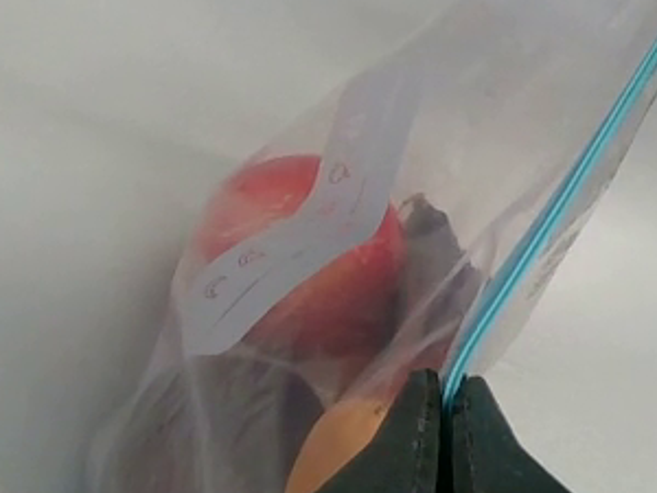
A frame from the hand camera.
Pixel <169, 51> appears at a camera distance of 43.8 cm.
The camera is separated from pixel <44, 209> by 38.8 cm.
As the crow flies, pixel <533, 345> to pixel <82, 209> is 22.1 cm.
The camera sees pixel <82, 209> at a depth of 39.3 cm.
